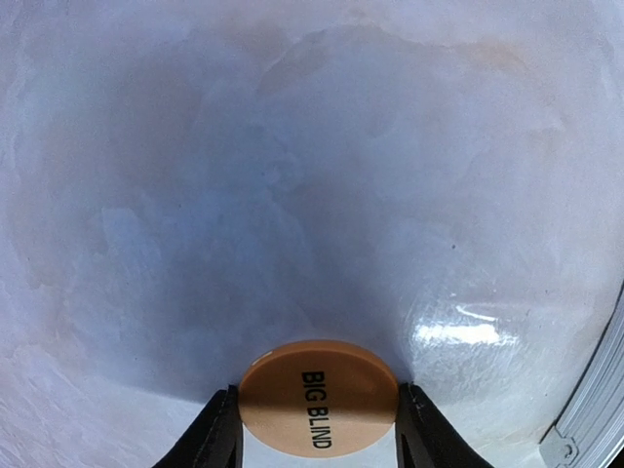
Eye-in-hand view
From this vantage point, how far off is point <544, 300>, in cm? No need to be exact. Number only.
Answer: 8
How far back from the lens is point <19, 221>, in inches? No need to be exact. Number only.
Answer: 3
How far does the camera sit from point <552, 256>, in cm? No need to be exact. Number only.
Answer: 8
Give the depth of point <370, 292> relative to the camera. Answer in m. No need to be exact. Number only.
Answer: 0.08
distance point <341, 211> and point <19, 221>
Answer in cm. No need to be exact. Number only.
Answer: 10
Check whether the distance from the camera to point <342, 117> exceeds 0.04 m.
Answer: Yes.
